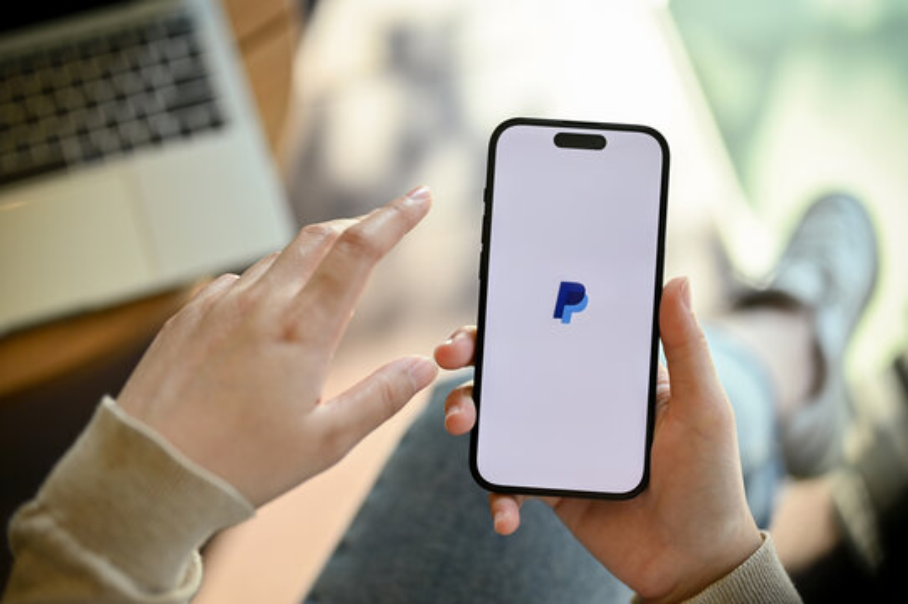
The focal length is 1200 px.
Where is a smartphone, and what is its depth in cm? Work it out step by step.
Location: (568, 309)
Opposite edges: (558, 494), (581, 124)
Size in pixels = √((581 − 558)² + (494 − 124)²) = 371 px
Actual size ≈ 14.6 cm
Depth = focal length × actual size ÷ size in pixels = 1200 × 14.6 ÷ 371 = 47.2 cm
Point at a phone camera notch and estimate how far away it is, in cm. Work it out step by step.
Location: (579, 141)
Opposite edges: (556, 140), (605, 143)
Size in pixels = √((605 − 556)² + (143 − 140)²) = 49 px
Actual size ≈ 1.9 cm
Depth = focal length × actual size ÷ size in pixels = 1200 × 1.9 ÷ 49 = 46.5 cm
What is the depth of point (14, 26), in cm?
54.9
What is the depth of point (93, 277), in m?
0.532
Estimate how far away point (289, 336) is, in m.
0.419
